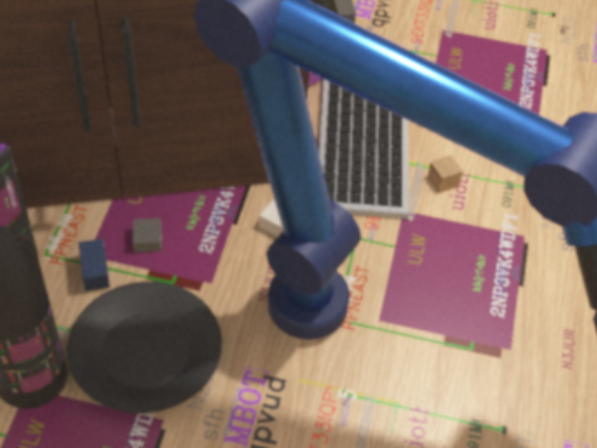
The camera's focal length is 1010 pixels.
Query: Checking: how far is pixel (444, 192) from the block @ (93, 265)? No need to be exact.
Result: 0.5 metres
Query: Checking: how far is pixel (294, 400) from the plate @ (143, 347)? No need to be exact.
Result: 0.2 metres
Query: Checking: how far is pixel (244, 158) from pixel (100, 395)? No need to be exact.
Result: 0.4 metres
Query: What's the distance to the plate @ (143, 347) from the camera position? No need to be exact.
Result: 1.2 metres
